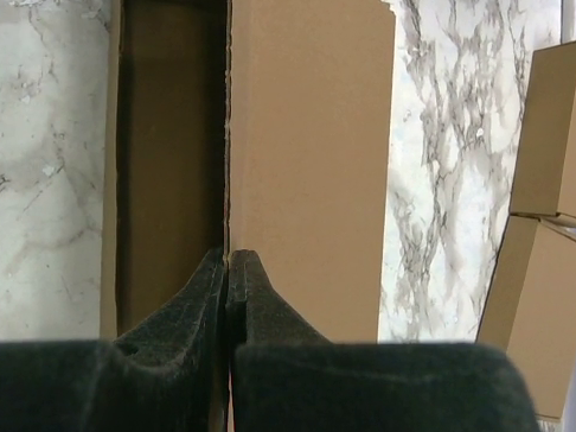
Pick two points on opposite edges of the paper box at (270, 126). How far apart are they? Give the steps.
True size ≈ 18.6 cm
Edges: (108, 120), (387, 132)
Size in pixels = √((387 - 108)² + (132 - 120)²) = 279 px
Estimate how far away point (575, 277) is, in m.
0.511
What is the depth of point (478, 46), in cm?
46.5
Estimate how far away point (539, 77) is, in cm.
49.7
